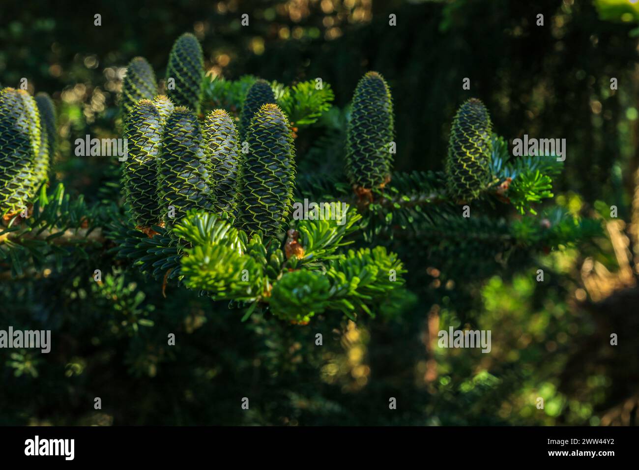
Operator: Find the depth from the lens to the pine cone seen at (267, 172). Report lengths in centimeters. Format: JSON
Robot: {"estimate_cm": 40.9}
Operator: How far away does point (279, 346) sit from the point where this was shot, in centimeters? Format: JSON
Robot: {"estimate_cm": 60.1}
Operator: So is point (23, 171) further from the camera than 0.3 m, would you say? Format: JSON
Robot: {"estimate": true}
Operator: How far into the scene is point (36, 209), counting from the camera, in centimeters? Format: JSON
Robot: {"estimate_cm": 46.1}
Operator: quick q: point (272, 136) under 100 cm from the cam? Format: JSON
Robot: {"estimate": true}
